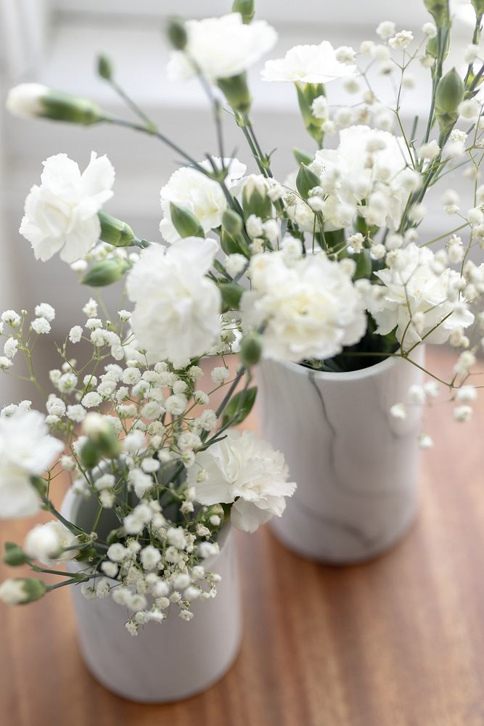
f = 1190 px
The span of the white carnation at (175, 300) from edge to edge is 5 cm.
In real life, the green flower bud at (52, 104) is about 4 cm long.
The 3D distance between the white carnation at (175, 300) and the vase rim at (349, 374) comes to 15 cm.
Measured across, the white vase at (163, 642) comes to 9 cm.
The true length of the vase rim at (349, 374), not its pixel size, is 8 cm.
